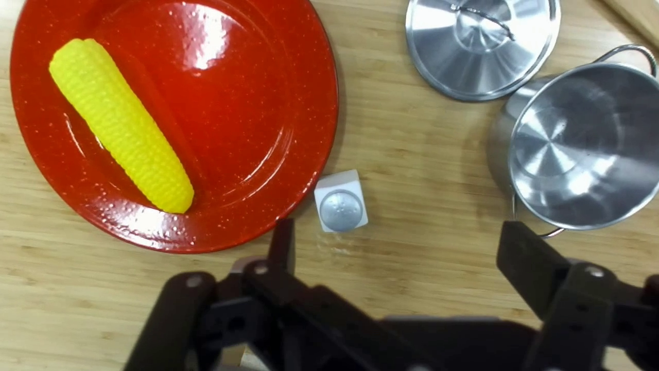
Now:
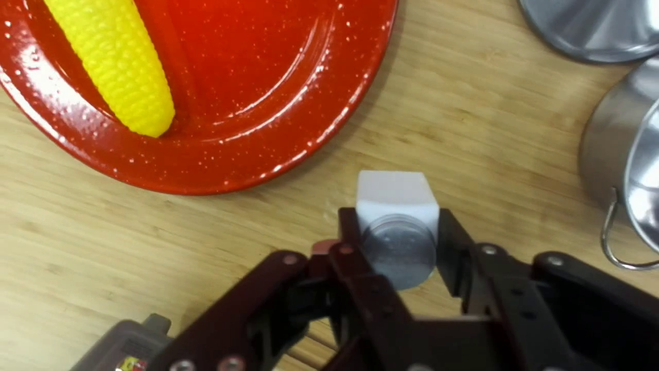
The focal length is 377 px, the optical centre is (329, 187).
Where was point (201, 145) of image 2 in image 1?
[217, 211]
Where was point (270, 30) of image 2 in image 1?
[253, 120]
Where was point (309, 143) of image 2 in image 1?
[297, 194]
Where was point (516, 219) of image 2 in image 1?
[458, 218]
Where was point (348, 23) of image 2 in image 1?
[308, 109]
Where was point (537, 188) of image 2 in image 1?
[467, 193]
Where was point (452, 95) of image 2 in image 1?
[391, 140]
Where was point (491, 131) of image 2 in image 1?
[424, 160]
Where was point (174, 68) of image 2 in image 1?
[187, 160]
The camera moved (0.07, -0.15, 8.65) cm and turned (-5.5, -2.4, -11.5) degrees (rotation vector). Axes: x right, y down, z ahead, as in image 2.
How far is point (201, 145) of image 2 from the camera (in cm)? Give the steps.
In image 1: (217, 211)
Lens distortion: small
Without the rotation = (217, 211) rotated by (5.5, 2.4, 11.5) degrees = (235, 154)
Disparity in x = 235 - 201 = 34 px
Pixels from centre = 235 - 329 = -94 px
Depth = (focal length * move right - pixels from centre * move ahead) / disparity = (377 * 0.07 - (-94) * 8.65) / 34 = (26.39 - (-813.1)) / 34 = 839.49 / 34 = 24.7 cm
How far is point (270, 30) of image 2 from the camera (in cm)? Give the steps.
In image 1: (253, 120)
Lens distortion: small
Without the rotation = (253, 120) rotated by (5.5, 2.4, 11.5) degrees = (286, 70)
Disparity in y = 70 - 30 = 40 px
Pixels from centre = 70 - 187 = -117 px
Depth = (focal length * move down - pixels from centre * move ahead) / disparity = (377 * (-0.15) - (-117) * 8.65) / 40 = (-56.55 - (-1012.05)) / 40 = 955.5 / 40 = 23.9 cm
